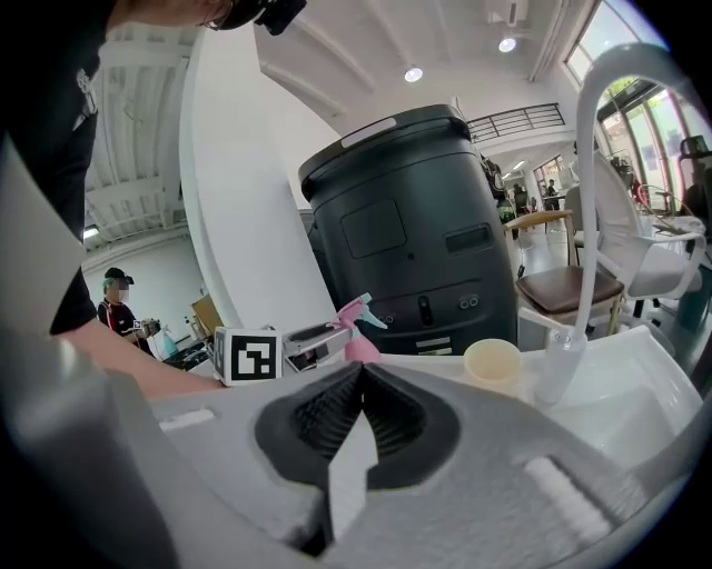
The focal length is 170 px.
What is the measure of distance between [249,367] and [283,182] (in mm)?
448

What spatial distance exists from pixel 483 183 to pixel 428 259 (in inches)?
9.89

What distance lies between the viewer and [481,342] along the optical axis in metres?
0.223

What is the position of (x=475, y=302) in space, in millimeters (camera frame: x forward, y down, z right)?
(396, 58, 314)

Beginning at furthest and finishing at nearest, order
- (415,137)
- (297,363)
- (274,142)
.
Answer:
(274,142), (415,137), (297,363)

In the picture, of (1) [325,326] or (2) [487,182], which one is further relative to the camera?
(2) [487,182]

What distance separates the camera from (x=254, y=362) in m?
0.153

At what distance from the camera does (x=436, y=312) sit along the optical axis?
43.1 cm

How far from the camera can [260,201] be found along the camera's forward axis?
34.1 centimetres

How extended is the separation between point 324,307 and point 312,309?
4.4 cm

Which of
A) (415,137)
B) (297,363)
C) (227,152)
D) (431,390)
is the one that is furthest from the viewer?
(415,137)

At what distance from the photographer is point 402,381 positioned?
3.06 inches

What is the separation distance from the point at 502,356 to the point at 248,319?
1.431 ft

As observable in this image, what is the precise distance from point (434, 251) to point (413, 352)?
1.016 ft

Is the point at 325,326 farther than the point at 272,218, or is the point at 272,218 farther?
the point at 272,218

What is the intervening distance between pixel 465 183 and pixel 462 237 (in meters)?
0.134

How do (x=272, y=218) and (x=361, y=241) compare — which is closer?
(x=272, y=218)

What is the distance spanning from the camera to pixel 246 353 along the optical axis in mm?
149

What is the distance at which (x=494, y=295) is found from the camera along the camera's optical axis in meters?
0.380

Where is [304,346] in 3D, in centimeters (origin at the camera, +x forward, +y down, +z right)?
(21.0, 8.6, -7.2)

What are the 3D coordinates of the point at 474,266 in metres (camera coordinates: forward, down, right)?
(0.375, -0.038, 0.294)

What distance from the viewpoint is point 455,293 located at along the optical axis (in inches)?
15.91

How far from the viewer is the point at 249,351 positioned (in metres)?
0.152
